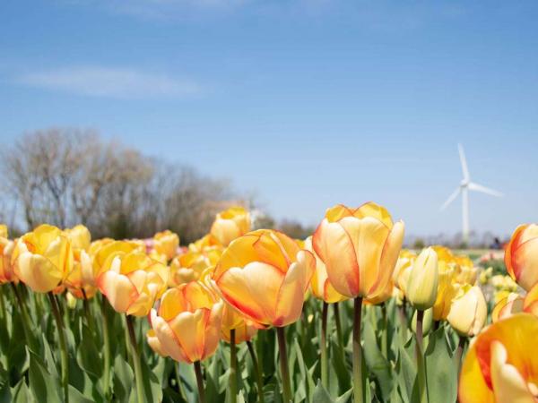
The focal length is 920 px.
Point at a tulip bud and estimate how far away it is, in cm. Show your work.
Pixel: (423, 280)
Endpoints: (419, 309), (428, 248)
Size in pixels = sqrt((428 - 419)^2 + (309 - 248)^2) = 62 px
True size ≈ 4.7 cm
Depth = focal length * true size / size in pixels = 920 * 4.7 / 62 = 69.7 cm
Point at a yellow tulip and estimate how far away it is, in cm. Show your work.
Pixel: (264, 277)
Endpoints: (225, 250), (302, 303)
Size in pixels = sqrt((302 - 225)^2 + (303 - 250)^2) = 93 px
True size ≈ 6.5 cm
Depth = focal length * true size / size in pixels = 920 * 6.5 / 93 = 64.3 cm
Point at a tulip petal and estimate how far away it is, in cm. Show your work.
Pixel: (294, 289)
Endpoints: (281, 325), (308, 252)
Size in pixels = sqrt((308 - 281)^2 + (325 - 252)^2) = 78 px
True size ≈ 5.4 cm
Depth = focal length * true size / size in pixels = 920 * 5.4 / 78 = 63.7 cm
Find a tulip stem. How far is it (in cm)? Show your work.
Pixel: (106, 348)
Endpoints: (103, 296), (108, 397)
Size in pixels = sqrt((108 - 103)^2 + (397 - 296)^2) = 101 px
True size ≈ 10.2 cm
Depth = focal length * true size / size in pixels = 920 * 10.2 / 101 = 92.9 cm
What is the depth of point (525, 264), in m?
0.685
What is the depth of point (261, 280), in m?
0.636
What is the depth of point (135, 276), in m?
0.804
